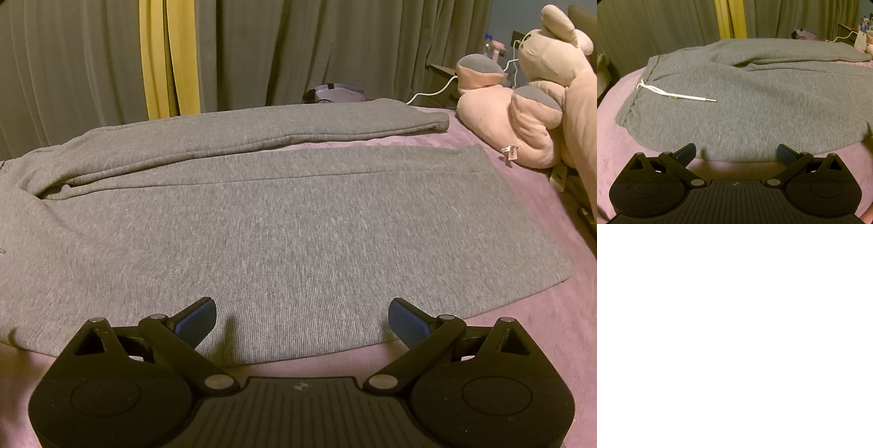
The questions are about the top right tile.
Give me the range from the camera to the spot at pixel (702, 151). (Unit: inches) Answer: About 7in.
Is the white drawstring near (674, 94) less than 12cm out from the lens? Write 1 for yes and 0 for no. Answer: 0
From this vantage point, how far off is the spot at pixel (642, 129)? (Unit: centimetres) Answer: About 20cm.
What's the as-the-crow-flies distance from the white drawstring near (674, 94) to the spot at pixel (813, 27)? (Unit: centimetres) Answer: About 142cm.
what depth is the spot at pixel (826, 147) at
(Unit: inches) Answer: About 6in.
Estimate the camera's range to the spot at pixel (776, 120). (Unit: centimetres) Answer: About 19cm.
